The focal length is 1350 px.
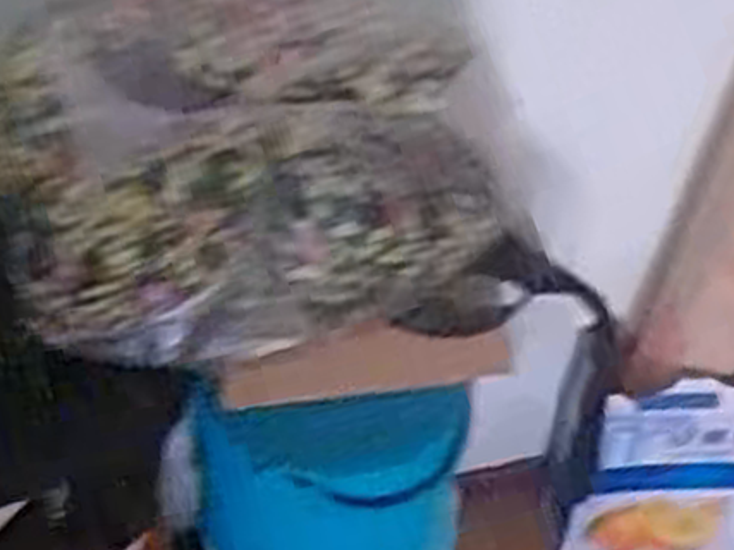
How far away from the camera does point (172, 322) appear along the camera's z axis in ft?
2.984

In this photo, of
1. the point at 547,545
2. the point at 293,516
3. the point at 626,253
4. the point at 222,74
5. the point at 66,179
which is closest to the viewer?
the point at 66,179

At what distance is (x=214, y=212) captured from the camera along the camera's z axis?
2.829ft

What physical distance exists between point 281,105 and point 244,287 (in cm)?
12.8

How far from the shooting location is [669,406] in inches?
60.84

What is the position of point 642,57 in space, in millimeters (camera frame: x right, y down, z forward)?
(240, -192, 1204)

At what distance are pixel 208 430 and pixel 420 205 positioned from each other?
0.297 metres

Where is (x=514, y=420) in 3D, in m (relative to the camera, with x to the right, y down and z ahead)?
(0.175, 0.172, 1.667)

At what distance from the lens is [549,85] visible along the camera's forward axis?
1213 mm

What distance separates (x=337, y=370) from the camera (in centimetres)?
114.5

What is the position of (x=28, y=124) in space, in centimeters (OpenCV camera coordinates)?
(-21.2, -9.4, 82.9)

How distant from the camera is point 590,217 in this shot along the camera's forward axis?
4.563ft

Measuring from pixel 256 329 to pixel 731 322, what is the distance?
0.708 metres

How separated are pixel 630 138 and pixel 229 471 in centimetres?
49.1

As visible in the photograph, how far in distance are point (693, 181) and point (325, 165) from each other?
0.579 m

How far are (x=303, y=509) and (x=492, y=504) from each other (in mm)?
614

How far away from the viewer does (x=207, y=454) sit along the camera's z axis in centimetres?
115.0

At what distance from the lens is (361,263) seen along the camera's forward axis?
3.130 feet

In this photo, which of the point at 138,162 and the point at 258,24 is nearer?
the point at 138,162

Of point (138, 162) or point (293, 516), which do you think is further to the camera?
point (293, 516)

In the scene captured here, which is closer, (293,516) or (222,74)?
(222,74)

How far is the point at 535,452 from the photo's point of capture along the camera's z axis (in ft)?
5.678

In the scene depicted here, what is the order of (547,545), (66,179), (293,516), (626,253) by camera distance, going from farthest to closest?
(547,545), (626,253), (293,516), (66,179)
